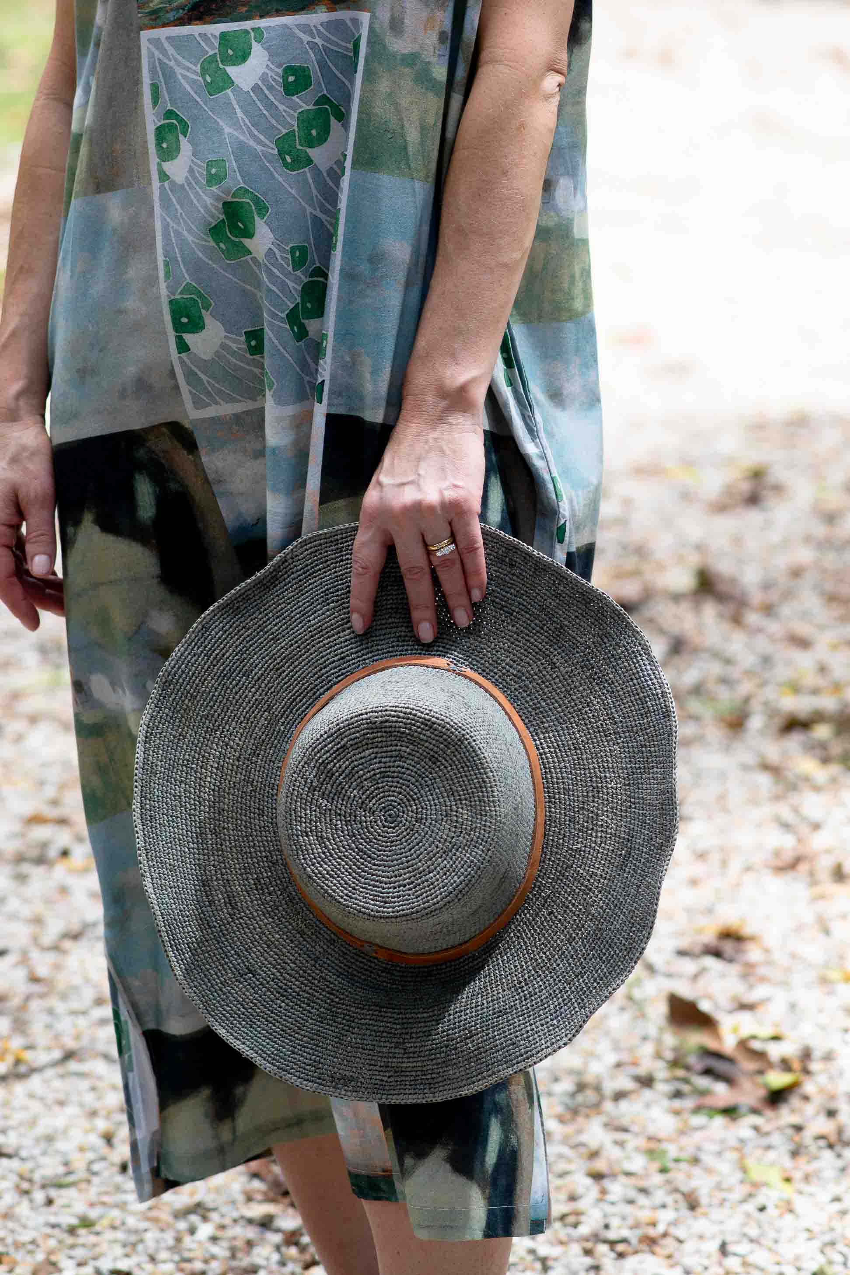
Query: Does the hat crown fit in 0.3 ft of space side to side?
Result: no
